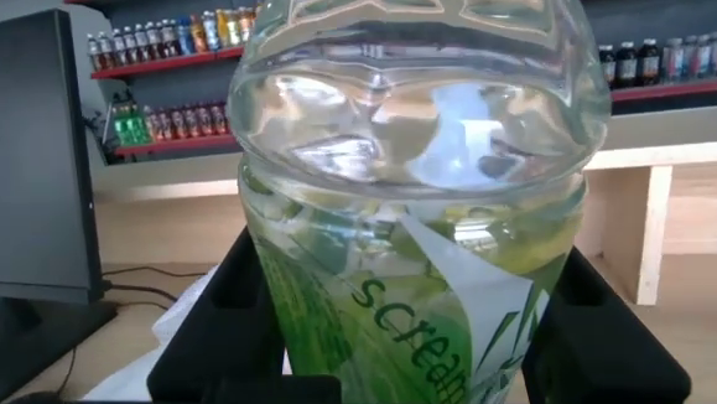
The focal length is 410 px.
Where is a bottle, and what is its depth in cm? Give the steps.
Pixel: (648, 51)
Edge pixels: (648, 39), (648, 84)
Size in pixels = 84 - 39 = 45 px
Real size ~ 16.8 cm
Depth = focal length * real size / size in pixels = 410 * 16.8 / 45 = 153.1 cm
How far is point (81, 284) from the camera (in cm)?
39.1
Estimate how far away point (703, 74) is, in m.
1.49
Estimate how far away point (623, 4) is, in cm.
159.7
